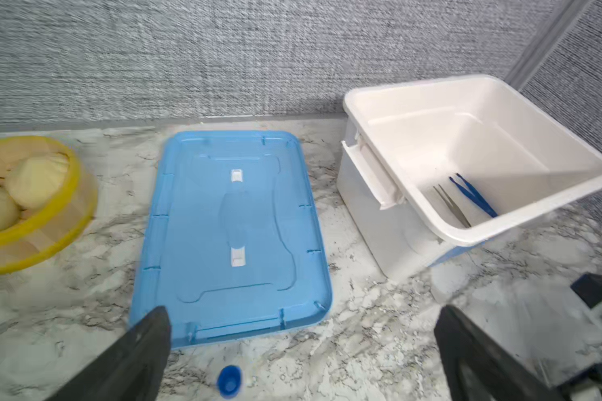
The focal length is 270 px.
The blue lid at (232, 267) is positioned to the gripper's left.
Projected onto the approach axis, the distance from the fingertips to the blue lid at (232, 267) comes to 214 millimeters.
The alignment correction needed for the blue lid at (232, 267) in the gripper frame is 92 millimeters left and 194 millimeters down.
